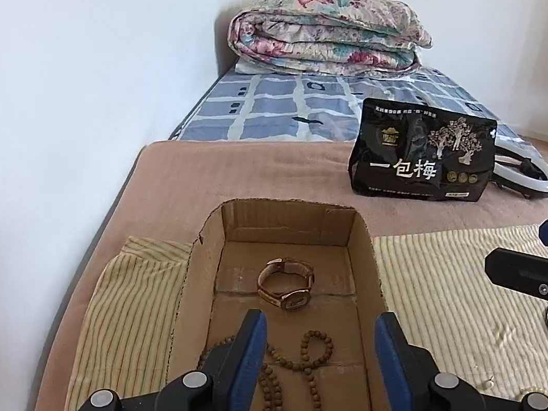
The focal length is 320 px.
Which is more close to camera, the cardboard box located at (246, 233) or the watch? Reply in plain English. That would be the watch.
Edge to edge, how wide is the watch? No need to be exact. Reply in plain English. Maybe 6 centimeters.
